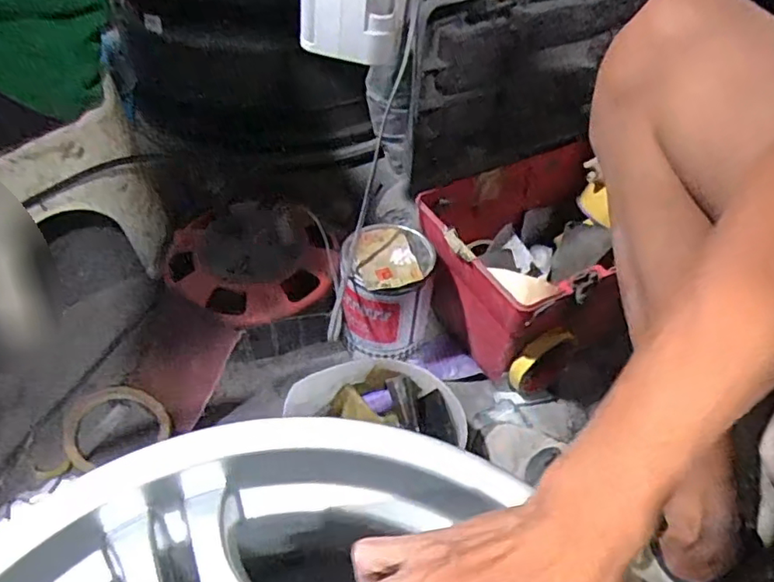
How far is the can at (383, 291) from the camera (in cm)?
65.6
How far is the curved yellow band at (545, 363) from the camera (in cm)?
64.8
